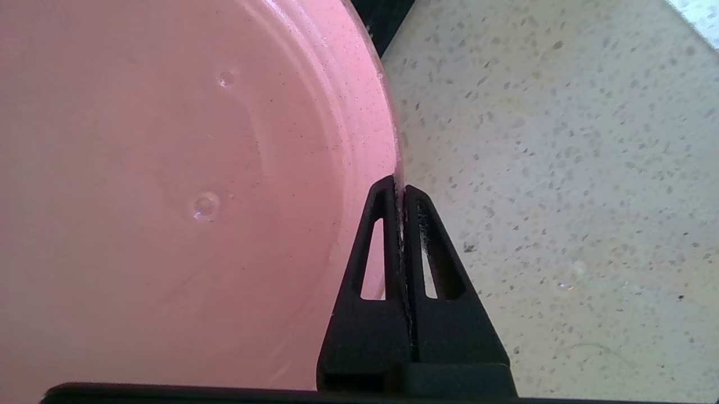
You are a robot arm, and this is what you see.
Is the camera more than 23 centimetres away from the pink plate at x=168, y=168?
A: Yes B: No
B: No
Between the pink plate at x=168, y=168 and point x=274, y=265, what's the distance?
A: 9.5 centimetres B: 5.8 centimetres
B: 5.8 centimetres
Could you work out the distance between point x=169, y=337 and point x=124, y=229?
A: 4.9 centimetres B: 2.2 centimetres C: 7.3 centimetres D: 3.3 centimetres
A: 4.9 centimetres
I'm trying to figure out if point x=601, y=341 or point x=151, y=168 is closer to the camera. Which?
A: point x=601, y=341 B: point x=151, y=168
B: point x=151, y=168
